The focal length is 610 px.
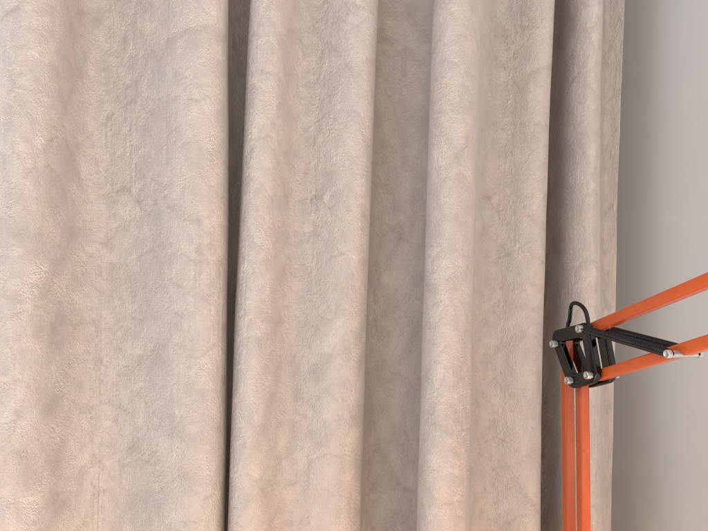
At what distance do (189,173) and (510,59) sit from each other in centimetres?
37

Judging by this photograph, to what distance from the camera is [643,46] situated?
2.36 feet

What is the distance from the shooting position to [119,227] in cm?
59

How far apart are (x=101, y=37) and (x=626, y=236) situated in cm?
62

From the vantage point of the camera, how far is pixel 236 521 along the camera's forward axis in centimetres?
58

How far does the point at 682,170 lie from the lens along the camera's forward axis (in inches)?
25.8

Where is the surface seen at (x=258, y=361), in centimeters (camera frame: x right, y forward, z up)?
(-9, 58, -9)

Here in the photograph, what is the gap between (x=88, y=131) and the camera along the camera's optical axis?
0.58m

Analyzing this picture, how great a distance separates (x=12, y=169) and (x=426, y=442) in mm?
439

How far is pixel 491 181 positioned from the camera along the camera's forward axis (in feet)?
2.19

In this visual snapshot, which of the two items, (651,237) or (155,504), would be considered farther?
(651,237)

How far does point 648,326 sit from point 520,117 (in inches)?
11.1

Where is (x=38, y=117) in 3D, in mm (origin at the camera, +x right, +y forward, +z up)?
(-265, 515, 123)

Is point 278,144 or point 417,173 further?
point 417,173

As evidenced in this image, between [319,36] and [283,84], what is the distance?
0.25 feet

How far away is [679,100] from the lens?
0.66 meters

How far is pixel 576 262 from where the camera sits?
651 mm

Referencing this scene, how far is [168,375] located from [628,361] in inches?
15.5

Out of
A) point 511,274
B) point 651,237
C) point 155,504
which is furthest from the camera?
point 651,237

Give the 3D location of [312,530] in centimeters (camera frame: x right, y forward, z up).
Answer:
(-4, 61, -26)

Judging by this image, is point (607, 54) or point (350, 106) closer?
point (350, 106)

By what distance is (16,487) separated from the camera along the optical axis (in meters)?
0.51

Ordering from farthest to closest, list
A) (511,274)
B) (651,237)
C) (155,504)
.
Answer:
(651,237) > (511,274) > (155,504)
